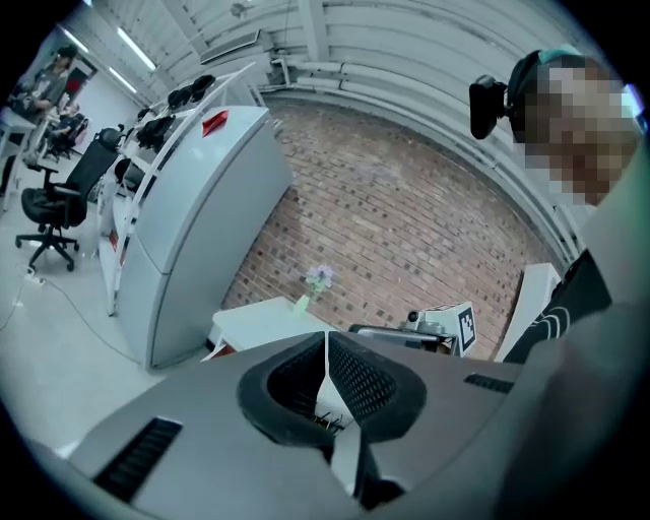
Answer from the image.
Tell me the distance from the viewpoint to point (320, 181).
About 45.5 inches from the camera.
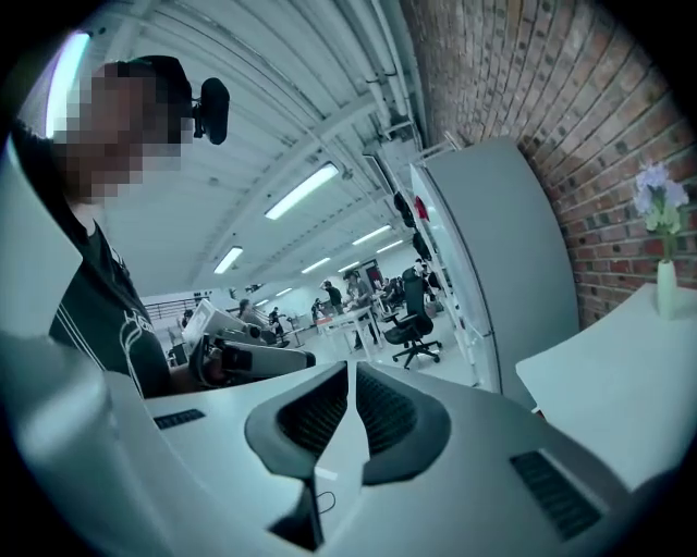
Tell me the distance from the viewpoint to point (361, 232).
About 163.2 inches from the camera.
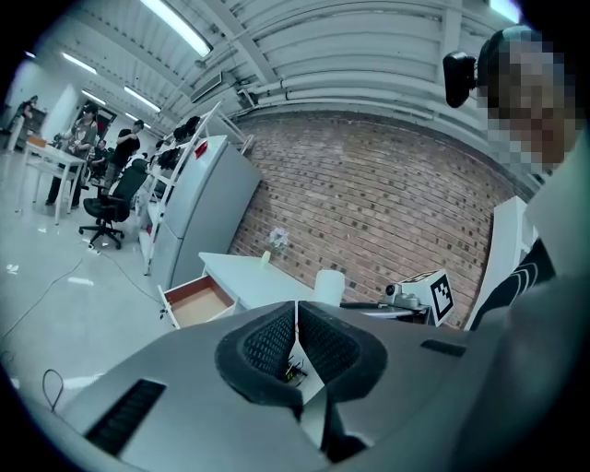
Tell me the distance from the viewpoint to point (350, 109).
About 50.6 inches from the camera.
